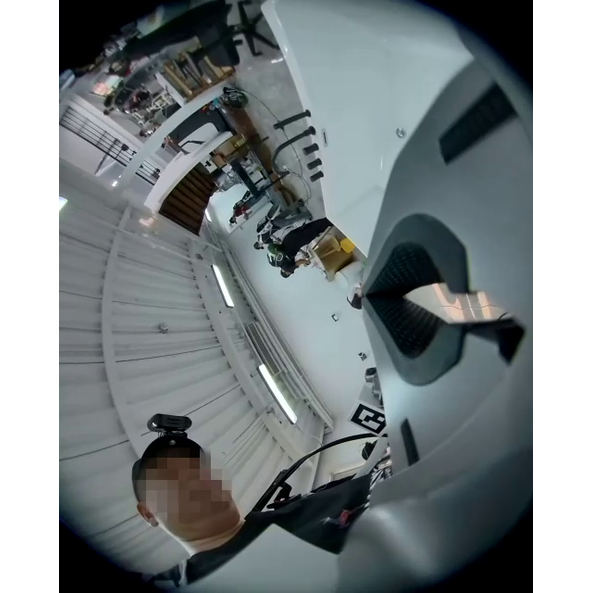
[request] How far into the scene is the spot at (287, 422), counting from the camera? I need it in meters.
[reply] About 1.99 meters.
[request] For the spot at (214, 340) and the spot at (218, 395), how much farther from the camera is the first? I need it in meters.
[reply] That's about 0.58 meters.
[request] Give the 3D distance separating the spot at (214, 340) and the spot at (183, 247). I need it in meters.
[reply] Approximately 2.28 meters.
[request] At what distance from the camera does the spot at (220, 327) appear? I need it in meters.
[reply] 2.14 meters or so.
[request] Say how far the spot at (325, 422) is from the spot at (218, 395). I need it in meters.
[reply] Looks like 2.62 meters.
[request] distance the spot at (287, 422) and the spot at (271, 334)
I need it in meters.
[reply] 1.77 meters or so.
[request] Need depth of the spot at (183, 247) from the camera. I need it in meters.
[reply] Approximately 2.65 meters.
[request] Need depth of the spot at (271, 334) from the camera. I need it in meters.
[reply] Maybe 3.06 meters.
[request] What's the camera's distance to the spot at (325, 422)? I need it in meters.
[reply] Somewhere near 2.57 meters.
